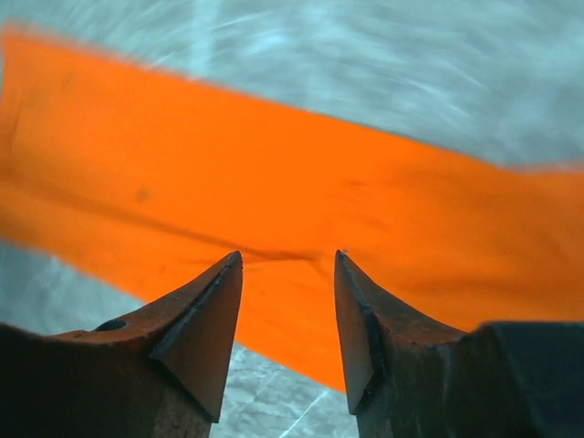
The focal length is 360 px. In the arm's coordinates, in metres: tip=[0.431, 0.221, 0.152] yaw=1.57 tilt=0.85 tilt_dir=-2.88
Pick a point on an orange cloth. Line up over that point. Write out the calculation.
Orange cloth: pixel (142, 173)
Spot straight below the gripper: (342, 230)
Error right in the picture ≈ -0.180 m
Error up in the picture ≈ 0.046 m
Picture right, in the arm's axes = (cos(yaw), sin(yaw)) = (cos(1.57), sin(1.57)) = (0.001, 1.000)
Picture up, in the arm's axes = (-sin(yaw), cos(yaw)) = (-1.000, 0.001)
Move = error right × picture right + error up × picture up = -0.180 × (0.001, 1.000) + 0.046 × (-1.000, 0.001) = (-0.046, -0.180) m
Goal = tip + move = (0.431, 0.221) + (-0.046, -0.180) = (0.385, 0.041) m
Distance to move = √((-0.046)² + (-0.180)²) = 0.186 m
Lined up before moving (within 0.02 m)? 0.186 ≥ 0.02, so no
